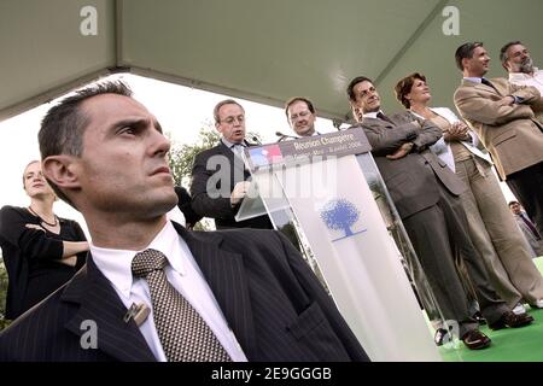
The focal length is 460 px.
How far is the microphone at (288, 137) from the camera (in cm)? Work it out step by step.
Edges: (277, 141), (299, 137)
Actual size across the line of sight ≈ 12.5 cm
Size in the image = √((299 - 277)² + (141 - 137)²) = 22 px
Depth = focal length × actual size / size in the image = 460 × 12.5 / 22 = 261.4 cm
